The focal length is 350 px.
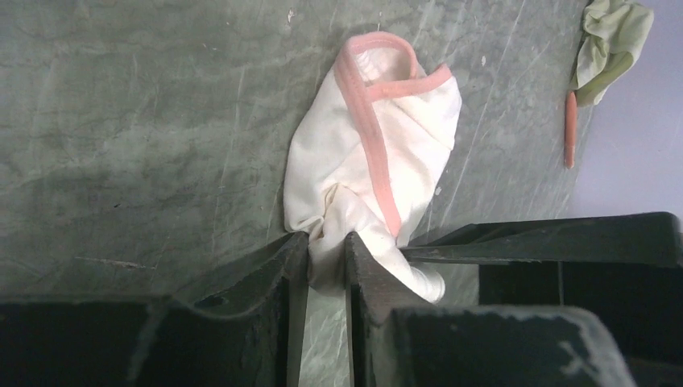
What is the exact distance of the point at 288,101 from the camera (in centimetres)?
13.0

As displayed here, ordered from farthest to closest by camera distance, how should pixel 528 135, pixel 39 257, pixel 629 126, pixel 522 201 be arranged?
pixel 629 126
pixel 522 201
pixel 528 135
pixel 39 257

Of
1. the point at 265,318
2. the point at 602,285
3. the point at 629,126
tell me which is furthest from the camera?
the point at 629,126

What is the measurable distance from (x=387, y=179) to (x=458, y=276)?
17.9 cm

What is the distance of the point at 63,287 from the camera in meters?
0.092

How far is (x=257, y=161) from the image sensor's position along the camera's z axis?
127mm

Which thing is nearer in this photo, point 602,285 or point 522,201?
point 602,285

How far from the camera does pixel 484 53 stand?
0.772ft

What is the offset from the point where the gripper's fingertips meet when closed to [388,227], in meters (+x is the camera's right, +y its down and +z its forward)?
(0.029, -0.002, 0.016)

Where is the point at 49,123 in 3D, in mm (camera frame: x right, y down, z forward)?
(-70, -17, 82)

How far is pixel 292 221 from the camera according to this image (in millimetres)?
139

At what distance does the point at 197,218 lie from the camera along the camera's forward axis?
0.115 metres

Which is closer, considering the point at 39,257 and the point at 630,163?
the point at 39,257

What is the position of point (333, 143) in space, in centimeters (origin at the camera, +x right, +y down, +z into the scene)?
(-0.3, -2.1, 13.9)

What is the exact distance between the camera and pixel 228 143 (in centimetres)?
11.7

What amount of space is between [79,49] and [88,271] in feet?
0.190

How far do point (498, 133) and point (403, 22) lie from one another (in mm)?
161

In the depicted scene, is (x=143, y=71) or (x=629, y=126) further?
(x=629, y=126)

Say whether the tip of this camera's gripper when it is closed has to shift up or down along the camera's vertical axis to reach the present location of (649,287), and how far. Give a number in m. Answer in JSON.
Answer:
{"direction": "down", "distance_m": 0.024}

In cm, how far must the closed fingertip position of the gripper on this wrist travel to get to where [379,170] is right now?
3.7

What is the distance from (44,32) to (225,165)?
0.182 ft

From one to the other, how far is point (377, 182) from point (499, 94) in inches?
6.79

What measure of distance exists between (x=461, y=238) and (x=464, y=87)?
0.321 feet

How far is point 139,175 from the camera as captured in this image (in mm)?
99

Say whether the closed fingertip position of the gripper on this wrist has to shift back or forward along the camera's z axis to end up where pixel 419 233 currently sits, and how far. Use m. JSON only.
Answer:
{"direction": "forward", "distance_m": 0.080}

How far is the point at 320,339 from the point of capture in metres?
0.180

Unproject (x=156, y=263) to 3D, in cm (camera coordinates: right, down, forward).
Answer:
(-5.8, 2.1, 10.9)
